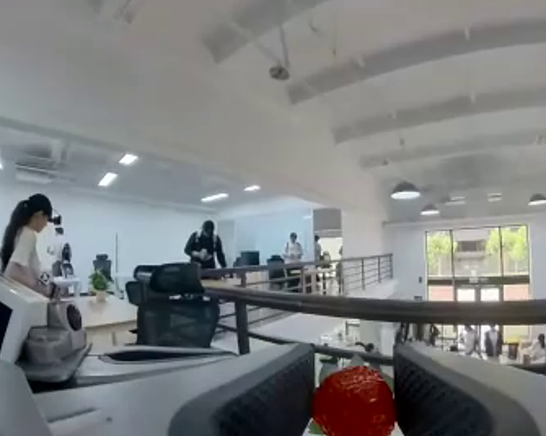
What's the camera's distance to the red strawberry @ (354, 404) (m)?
Around 0.08 m
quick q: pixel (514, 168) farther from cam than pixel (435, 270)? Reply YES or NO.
NO
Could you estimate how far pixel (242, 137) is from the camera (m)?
Around 3.33 m
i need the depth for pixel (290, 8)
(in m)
Around 2.06 m
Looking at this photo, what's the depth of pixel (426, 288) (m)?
Around 5.16 m
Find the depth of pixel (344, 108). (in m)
Around 4.01 m
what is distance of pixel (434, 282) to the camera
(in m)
Around 5.09 m
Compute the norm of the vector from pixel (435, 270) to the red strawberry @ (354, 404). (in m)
Around 6.48 m
